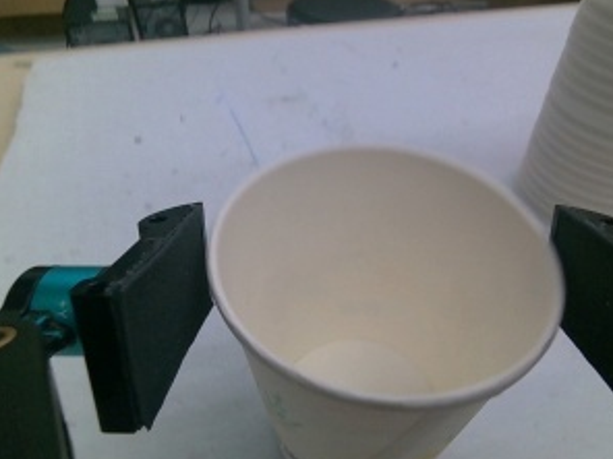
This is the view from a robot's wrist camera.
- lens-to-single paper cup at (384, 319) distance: 0.148 meters
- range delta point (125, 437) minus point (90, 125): -0.145 meters
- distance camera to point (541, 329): 0.080 meters
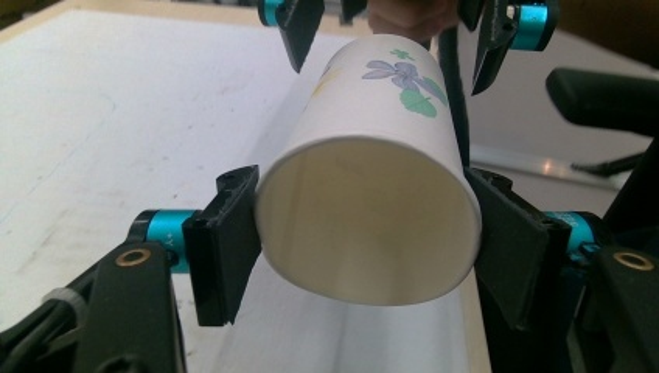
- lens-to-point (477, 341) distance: 0.184 meters
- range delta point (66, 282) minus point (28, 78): -0.147 meters
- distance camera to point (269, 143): 0.288 meters
